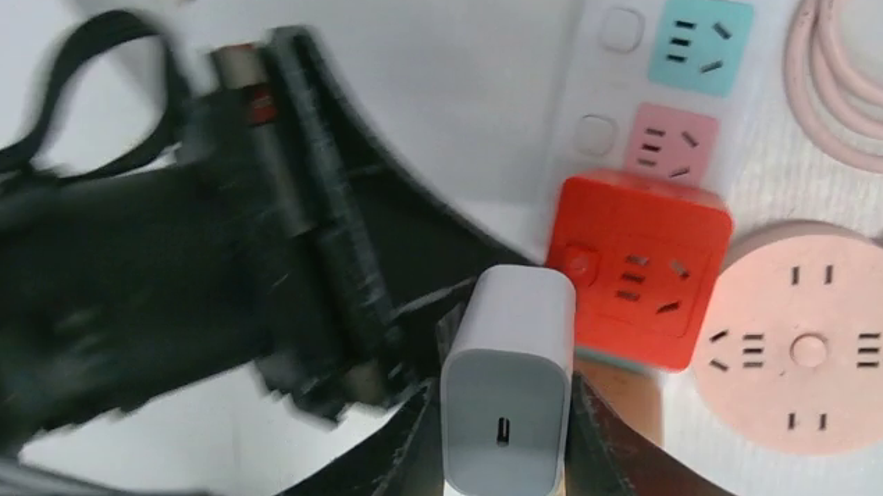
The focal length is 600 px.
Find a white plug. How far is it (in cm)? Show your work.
Position in the image: (508, 343)
Opposite edges: (441, 378), (570, 388)
Apparent size = √((570 - 441)² + (388 - 378)²) = 129 px
Actual size ≈ 2.7 cm
Distance from the camera = focal length · actual size / apparent size = 600 · 2.7 / 129 = 12.6 cm
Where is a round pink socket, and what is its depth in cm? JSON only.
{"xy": [818, 338], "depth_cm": 25.2}
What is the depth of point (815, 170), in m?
0.261
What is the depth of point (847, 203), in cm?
26.1
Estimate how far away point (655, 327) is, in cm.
20.9
